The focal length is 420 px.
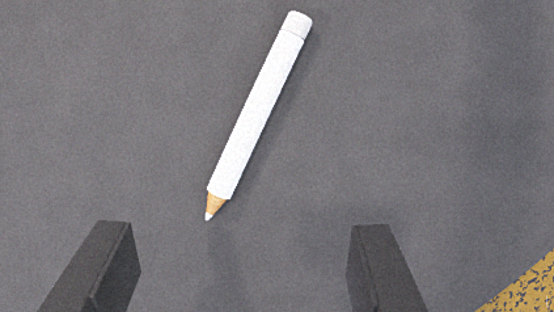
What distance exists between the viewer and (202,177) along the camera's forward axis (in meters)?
0.229

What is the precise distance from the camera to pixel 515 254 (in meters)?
0.235

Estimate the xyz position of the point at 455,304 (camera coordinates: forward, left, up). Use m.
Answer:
(0.239, -0.115, -0.096)

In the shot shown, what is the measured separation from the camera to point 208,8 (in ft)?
0.713

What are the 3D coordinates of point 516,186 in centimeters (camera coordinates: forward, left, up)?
(23.0, -15.0, -2.0)

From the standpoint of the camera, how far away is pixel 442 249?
0.234 meters

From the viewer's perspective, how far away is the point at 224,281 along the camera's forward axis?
0.236 m

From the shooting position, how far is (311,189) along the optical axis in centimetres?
22.9

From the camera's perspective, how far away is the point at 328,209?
0.231 meters

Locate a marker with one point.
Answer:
[257,110]

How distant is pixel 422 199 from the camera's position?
230 mm
